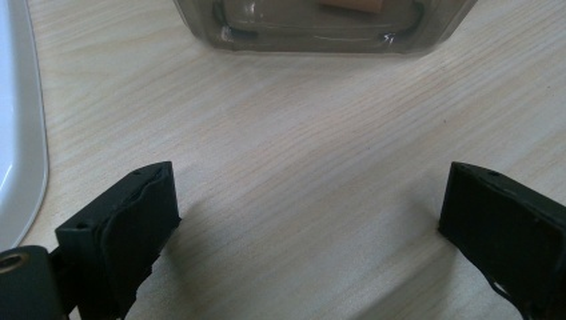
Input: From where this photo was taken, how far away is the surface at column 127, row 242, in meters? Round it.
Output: The distance between the lens and the surface at column 127, row 242 is 0.07 m.
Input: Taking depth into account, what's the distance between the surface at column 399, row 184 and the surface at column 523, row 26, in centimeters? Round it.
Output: The distance separating the surface at column 399, row 184 and the surface at column 523, row 26 is roughly 11 cm.
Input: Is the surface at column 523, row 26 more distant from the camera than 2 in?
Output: yes
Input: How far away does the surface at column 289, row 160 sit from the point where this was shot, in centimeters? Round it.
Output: The surface at column 289, row 160 appears at a camera distance of 11 cm.
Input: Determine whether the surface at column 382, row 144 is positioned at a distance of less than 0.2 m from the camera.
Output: yes
